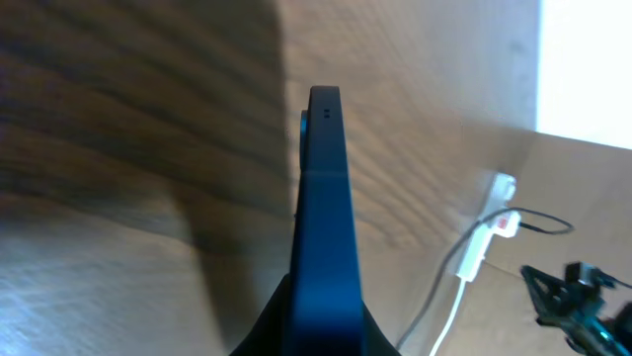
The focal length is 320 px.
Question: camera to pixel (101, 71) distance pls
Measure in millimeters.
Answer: Around 75 millimeters.

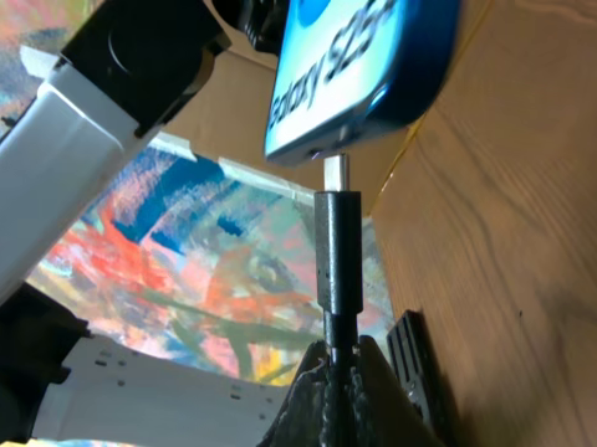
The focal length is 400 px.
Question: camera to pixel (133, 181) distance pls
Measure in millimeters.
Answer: Around 849 millimeters.

